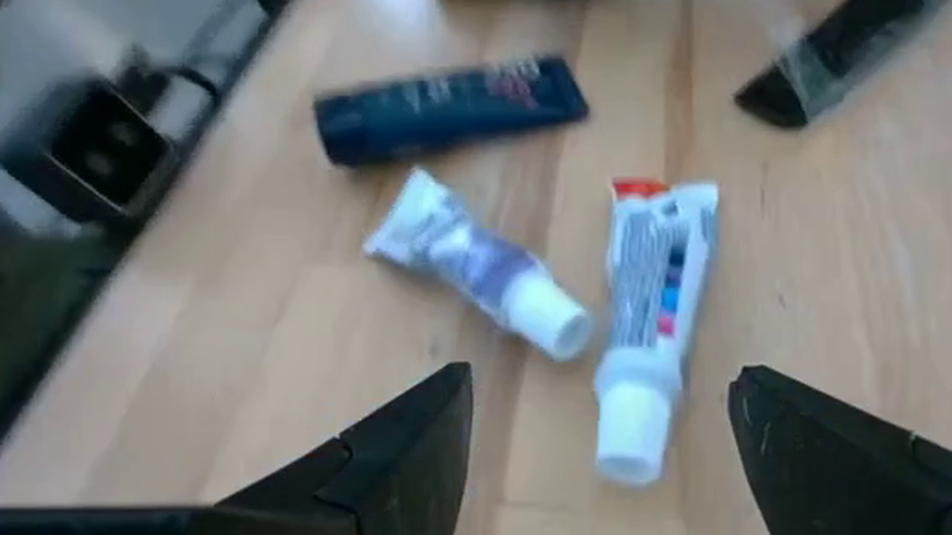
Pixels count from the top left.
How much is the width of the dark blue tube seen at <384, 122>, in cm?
2.7

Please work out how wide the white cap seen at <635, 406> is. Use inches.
0.7

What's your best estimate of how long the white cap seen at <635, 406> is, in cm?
2.5

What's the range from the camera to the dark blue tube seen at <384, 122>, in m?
0.223

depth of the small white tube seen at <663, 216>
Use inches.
7.2

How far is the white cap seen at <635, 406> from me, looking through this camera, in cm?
14.6

